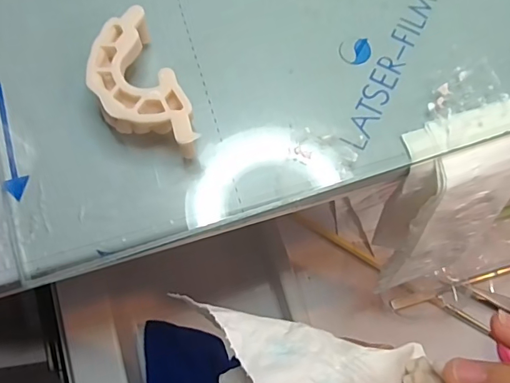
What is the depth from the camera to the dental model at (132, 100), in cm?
16.9
